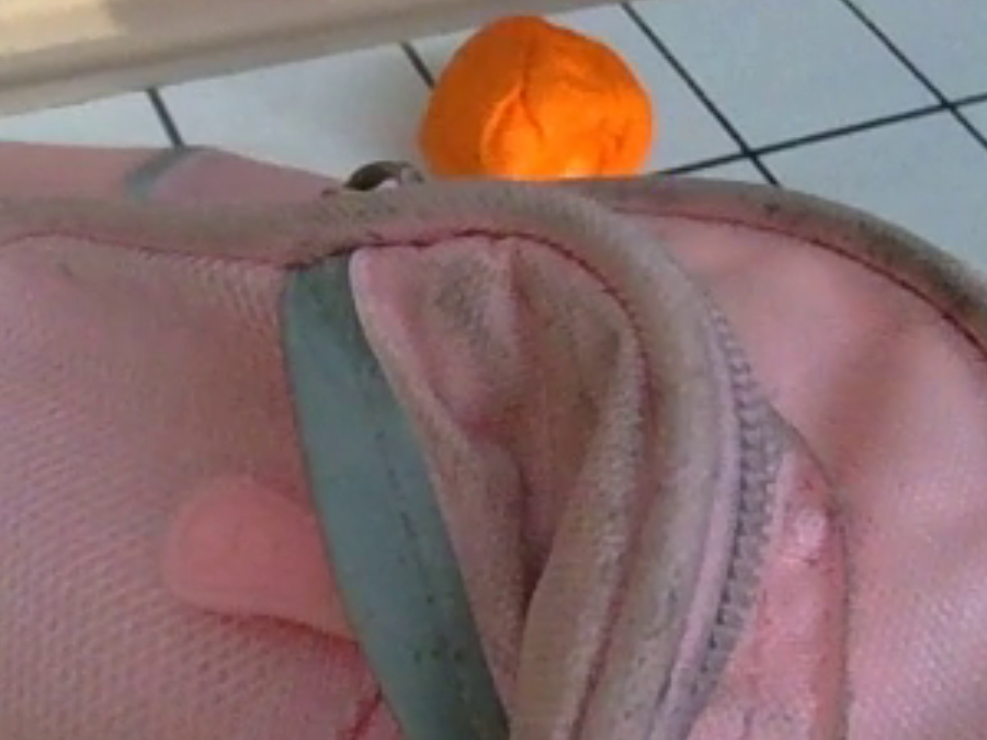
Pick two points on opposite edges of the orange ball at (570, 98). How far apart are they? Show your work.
Actual size ≈ 7.2 cm
Endpoints: (429, 98), (649, 98)
Size in the image = 649 − 429 = 220 px
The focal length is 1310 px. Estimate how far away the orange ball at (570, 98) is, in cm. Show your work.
Depth = focal length × actual size / size in the image = 1310 × 7.2 / 220 = 42.9 cm
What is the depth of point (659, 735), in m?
0.080
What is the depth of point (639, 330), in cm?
9.5
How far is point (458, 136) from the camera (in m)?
0.410
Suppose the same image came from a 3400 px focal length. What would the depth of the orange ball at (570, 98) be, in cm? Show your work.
Depth = focal length × actual size / size in the image = 3400 × 7.2 / 220 = 111.3 cm
